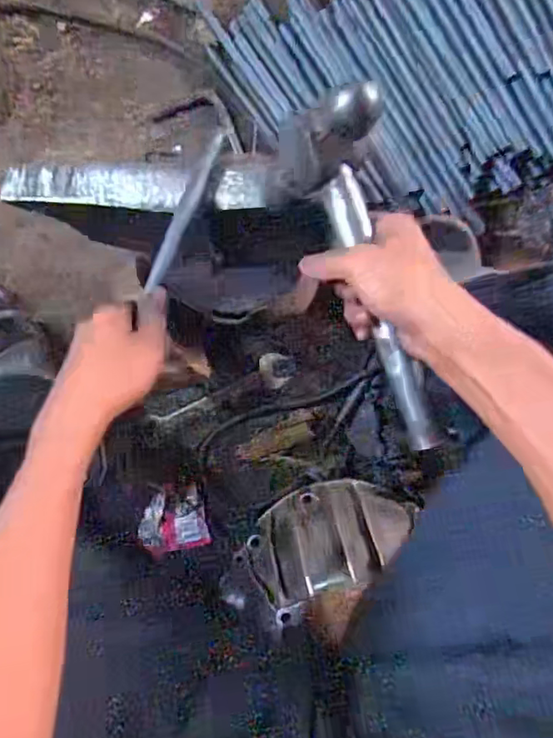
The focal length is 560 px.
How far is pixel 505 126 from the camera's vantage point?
2.499 feet

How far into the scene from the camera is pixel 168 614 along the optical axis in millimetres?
735

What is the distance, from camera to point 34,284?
0.839 metres

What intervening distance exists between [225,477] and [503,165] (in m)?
0.599

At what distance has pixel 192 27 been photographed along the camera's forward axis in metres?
0.860

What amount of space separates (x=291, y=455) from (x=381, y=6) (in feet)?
2.163

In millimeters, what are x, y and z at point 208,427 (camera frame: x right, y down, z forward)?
(-103, 89, 851)

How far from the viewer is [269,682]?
0.630 meters

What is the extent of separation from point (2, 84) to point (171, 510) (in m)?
0.711

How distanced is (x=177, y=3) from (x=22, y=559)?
34.05 inches

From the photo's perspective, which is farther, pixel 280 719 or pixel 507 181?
pixel 507 181

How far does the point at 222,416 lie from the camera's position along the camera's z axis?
33.62 inches

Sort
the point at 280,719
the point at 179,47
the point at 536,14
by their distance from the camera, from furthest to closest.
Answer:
the point at 179,47
the point at 536,14
the point at 280,719

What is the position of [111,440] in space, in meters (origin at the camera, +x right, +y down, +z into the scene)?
(-0.240, 0.104, 0.818)

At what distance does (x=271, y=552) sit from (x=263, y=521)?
0.062 m

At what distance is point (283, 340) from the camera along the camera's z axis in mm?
844

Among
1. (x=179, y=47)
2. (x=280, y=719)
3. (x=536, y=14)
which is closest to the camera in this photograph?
(x=280, y=719)

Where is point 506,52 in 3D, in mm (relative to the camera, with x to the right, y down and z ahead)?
(309, -424, 754)

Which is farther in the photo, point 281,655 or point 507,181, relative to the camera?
point 507,181

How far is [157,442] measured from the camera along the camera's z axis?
2.749 feet

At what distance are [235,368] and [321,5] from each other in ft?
1.789

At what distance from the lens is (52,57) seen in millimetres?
881
